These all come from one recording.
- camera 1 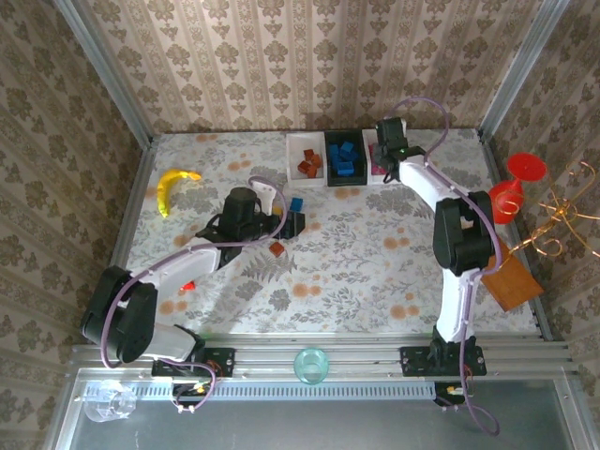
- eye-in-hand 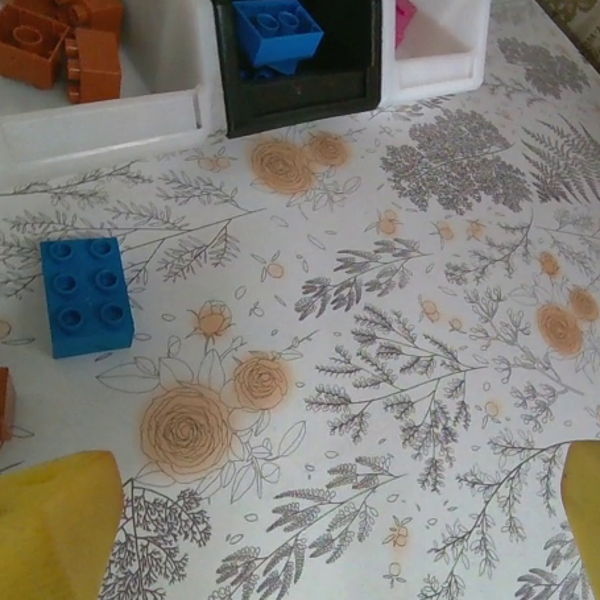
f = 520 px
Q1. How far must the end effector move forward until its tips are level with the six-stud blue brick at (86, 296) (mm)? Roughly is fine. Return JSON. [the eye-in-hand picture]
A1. {"value_mm": 122}

